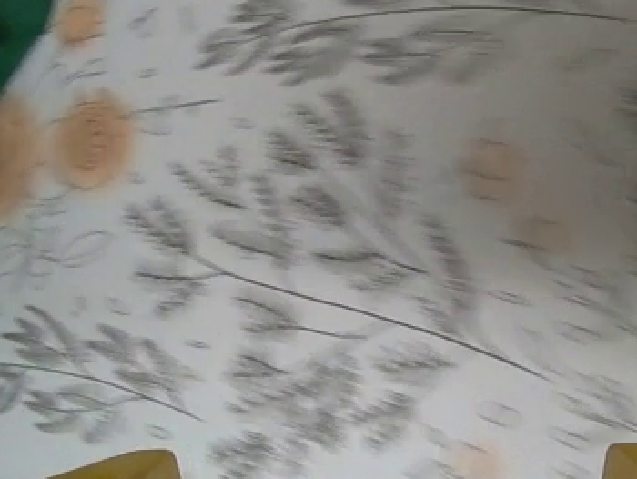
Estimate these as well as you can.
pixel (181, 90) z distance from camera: 20 cm
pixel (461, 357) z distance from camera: 16 cm
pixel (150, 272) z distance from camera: 20 cm
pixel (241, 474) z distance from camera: 19 cm
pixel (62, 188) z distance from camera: 22 cm
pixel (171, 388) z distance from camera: 20 cm
